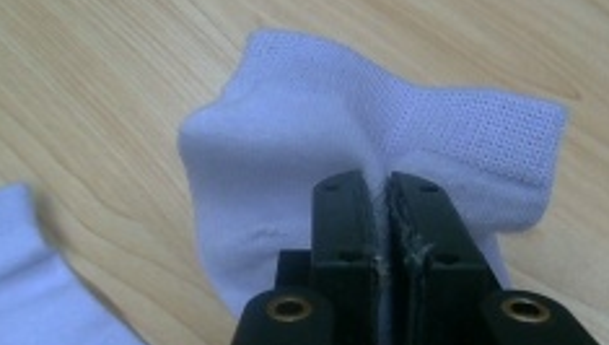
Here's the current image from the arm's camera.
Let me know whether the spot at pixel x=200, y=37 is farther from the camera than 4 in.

yes

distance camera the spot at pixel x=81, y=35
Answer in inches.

It's roughly 9.4 in from the lens.

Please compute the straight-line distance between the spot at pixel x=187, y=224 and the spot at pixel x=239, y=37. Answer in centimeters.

About 8.5 cm, straight-line.

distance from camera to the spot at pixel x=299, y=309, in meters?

0.072 m or so.

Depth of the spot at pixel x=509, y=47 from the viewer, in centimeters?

Roughly 23.8 cm from the viewpoint.

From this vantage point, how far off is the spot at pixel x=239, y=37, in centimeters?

I'd say 23.8 cm.

